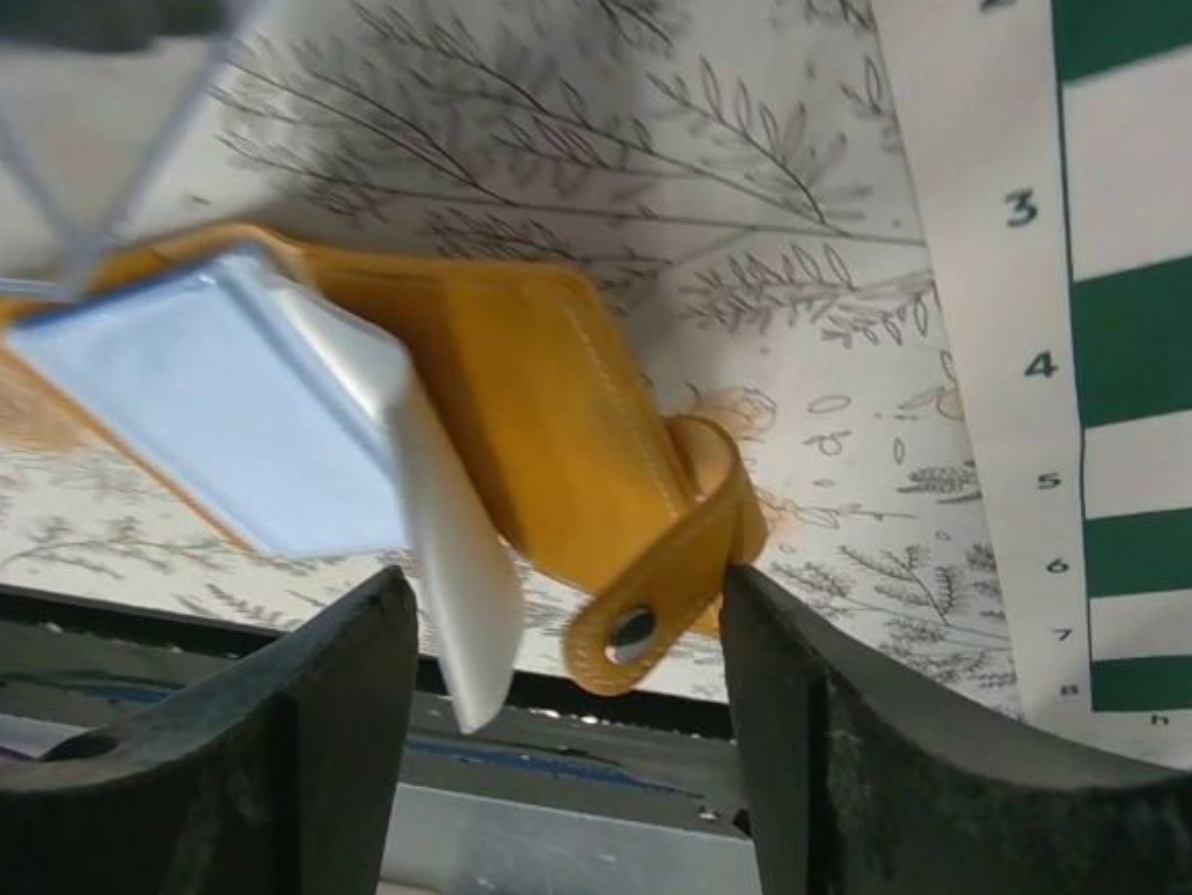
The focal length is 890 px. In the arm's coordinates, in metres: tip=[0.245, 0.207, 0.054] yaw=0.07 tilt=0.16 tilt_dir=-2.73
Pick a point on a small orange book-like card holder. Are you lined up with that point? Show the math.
Small orange book-like card holder: at (615, 482)
Going straight down, the gripper lands at: (583, 482)
Gap right in the picture ≈ 0.005 m
Gap up in the picture ≈ 0.002 m
Picture right, in the arm's axes = (cos(yaw), sin(yaw)) = (cos(0.07), sin(0.07)) = (0.998, 0.070)
Picture up, in the arm's axes = (-sin(yaw), cos(yaw)) = (-0.070, 0.998)
Move = gap right × picture right + gap up × picture up = 0.005 × (0.998, 0.070) + 0.002 × (-0.070, 0.998) = (0.005, 0.002) m
New position = tip + move = (0.245, 0.207) + (0.005, 0.002) = (0.250, 0.209) m
Length of the move = √(0.005² + 0.002²) = 0.005 m
Lined up (within 0.02 m)? 0.005 < 0.02, so yes
